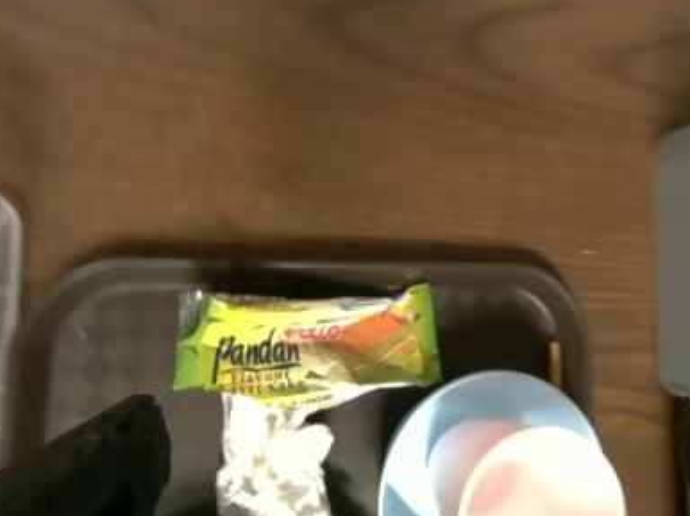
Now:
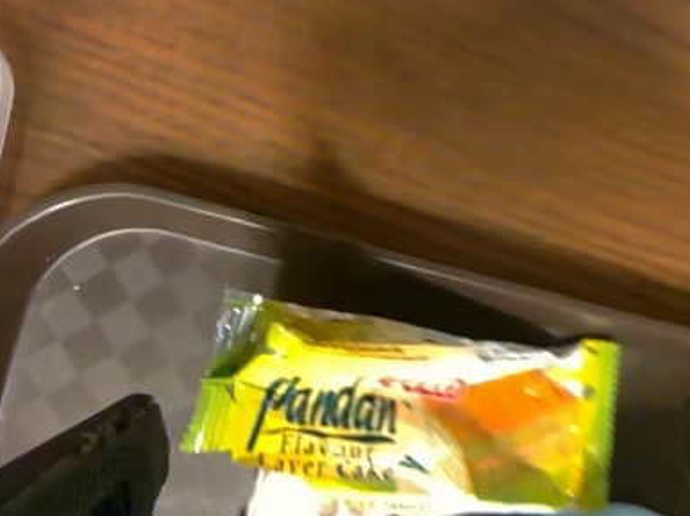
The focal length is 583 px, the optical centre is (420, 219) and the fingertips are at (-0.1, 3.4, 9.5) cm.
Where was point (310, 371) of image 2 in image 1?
[240, 332]
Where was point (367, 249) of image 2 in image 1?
[261, 262]
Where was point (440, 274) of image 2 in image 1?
[309, 265]
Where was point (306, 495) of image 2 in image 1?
[257, 410]
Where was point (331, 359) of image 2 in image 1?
[252, 321]
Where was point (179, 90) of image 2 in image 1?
[122, 200]
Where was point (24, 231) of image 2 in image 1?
[45, 304]
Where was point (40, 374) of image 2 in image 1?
[70, 394]
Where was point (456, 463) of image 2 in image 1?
[341, 368]
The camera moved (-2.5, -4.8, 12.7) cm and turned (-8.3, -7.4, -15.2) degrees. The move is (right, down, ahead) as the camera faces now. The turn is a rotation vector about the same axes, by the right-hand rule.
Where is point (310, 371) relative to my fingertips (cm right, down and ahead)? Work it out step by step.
Match in image 1: (240, 332)
Lens distortion: small
Corrected for the turn = (240, 332) rotated by (8.3, 7.4, 15.2) degrees = (309, 206)
Parallax in y = 206 - 371 = -165 px
Pixels from centre = 206 - 219 = -13 px
Depth = (focal length * move down - pixels from centre * move ahead) / parallax = (583 * (-4.8) - (-13) * 12.7) / (-165) = (-2798.4 - (-165.1)) / (-165) = -2633.3 / (-165) = 16.0 cm
Right of the camera = (x - centre x) * depth / focal length = (310 - 420) * 16.0 / 583 = -3.0 cm
Down from the camera = (y - centre y) * depth / focal length = (371 - 219) * 16.0 / 583 = 4.2 cm
Offset = (right, down, depth) - fingertips = (-3.0, 4.2, 16.0) - (-0.1, 3.4, 9.5) = (-2.9, 0.8, 6.5) cm
Would the fingertips close on that exact spot? no
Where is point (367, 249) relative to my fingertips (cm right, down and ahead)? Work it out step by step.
Match in image 1: (261, 262)
Lens distortion: small
Corrected for the turn = (261, 262) rotated by (8.3, 7.4, 15.2) degrees = (344, 146)
Parallax in y = 146 - 249 = -103 px
Pixels from centre = 146 - 219 = -73 px
Depth = (focal length * move down - pixels from centre * move ahead) / parallax = (583 * (-4.8) - (-73) * 12.7) / (-103) = (-2798.4 - (-927.1)) / (-103) = -1871.3 / (-103) = 18.2 cm
Right of the camera = (x - centre x) * depth / focal length = (367 - 420) * 18.2 / 583 = -1.7 cm
Down from the camera = (y - centre y) * depth / focal length = (249 - 219) * 18.2 / 583 = 0.9 cm
Offset = (right, down, depth) - fingertips = (-1.7, 0.9, 18.2) - (-0.1, 3.4, 9.5) = (-1.6, -2.5, 8.7) cm
Would the fingertips close on that exact spot? no
